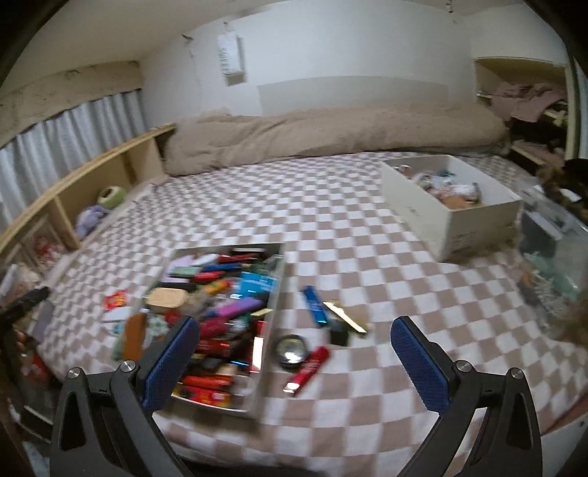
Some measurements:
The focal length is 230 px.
(1) Check the photo: how much farther is the surface at x=393, y=90 than the container at x=274, y=294 (centimeters)?
Solution: Around 55.6 cm deeper.
(2) In this picture, how far from the camera is the surface at x=129, y=303 (centimeters)?
Solution: I'd estimate 36.8 cm.
(3) What is the depth value of the red tube at x=308, y=369 (centimeters)?
Solution: Maybe 24.4 cm.
(4) How much farther away does the surface at x=438, y=246 sit than the surface at x=268, y=319 (centimeters)?
Solution: That's about 6.6 cm.
(5) Going by depth from the camera, is the surface at x=466, y=172 the nearer one relative to the surface at x=348, y=366? (Y/N)
Solution: N
(6) So how far away from us is the surface at x=104, y=234 in this picture (centimeters)?
Solution: Roughly 61.7 cm.
(7) What's the length of the vector from the container at x=274, y=294 to the red tube at x=308, y=369 (centimeters)?
Solution: Close to 11.2 cm.
(8) In three-dimensional space, how far apart are the surface at x=104, y=234 and the surface at x=348, y=366 (centimeters)?
Solution: The distance is about 88.5 cm.
